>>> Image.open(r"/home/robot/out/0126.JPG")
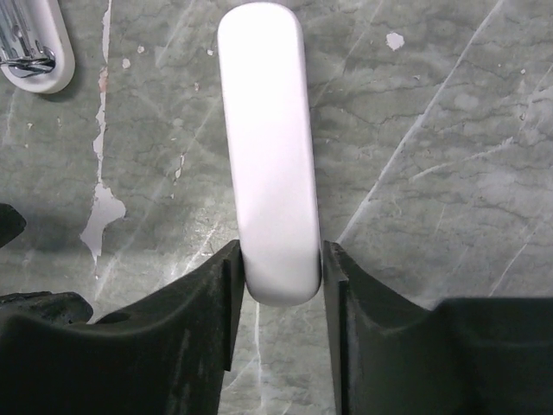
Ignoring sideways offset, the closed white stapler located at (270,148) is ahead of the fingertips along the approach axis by 1.3 cm.
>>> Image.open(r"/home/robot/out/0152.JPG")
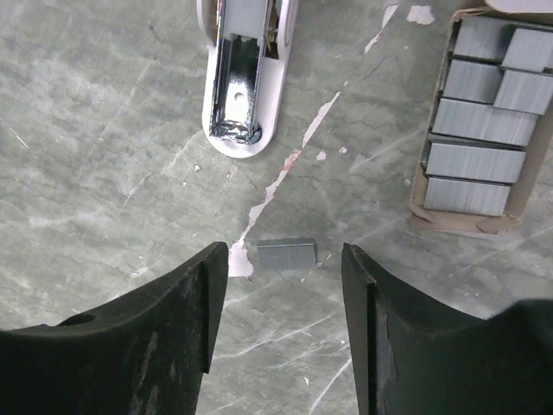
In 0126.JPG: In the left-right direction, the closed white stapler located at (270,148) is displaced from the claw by 0.4 cm to the left.
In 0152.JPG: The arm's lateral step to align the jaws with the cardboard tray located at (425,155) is 5.4 cm to the right.
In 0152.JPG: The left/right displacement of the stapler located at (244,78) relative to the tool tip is 1.3 cm to the left.
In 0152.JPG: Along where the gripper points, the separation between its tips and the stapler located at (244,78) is 3.3 cm.
